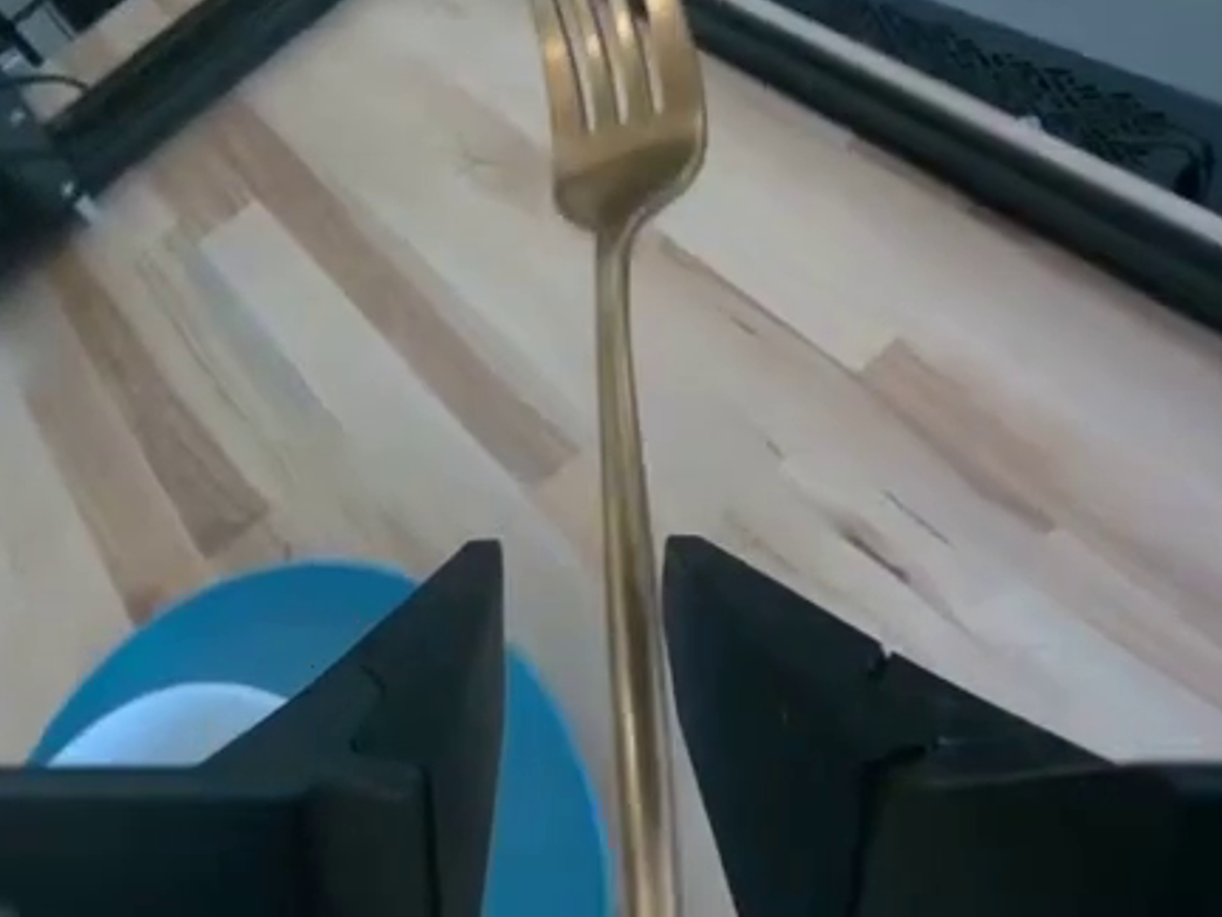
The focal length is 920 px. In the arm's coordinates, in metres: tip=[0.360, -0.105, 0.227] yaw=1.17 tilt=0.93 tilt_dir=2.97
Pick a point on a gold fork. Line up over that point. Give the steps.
Gold fork: pixel (623, 80)
Spot straight below the gripper: (742, 823)
Offset right in the picture ≈ 0.011 m, after correcting for the viewing angle (in raw pixels, the point is left of the landing spot)
Offset up in the picture ≈ 0.076 m
Picture right, in the arm's axes = (cos(yaw), sin(yaw)) = (cos(1.17), sin(1.17)) = (0.390, 0.921)
Picture up, in the arm's axes = (-sin(yaw), cos(yaw)) = (-0.921, 0.390)
Move = offset right × picture right + offset up × picture up = 0.011 × (0.390, 0.921) + 0.076 × (-0.921, 0.390) = (-0.066, 0.040) m
Target = tip + move = (0.360, -0.105) + (-0.066, 0.040) = (0.294, -0.065) m
Distance to move = √((-0.066)² + 0.040²) = 0.077 m
Already lined up (within 0.02 m)? 0.077 ≥ 0.02, so no
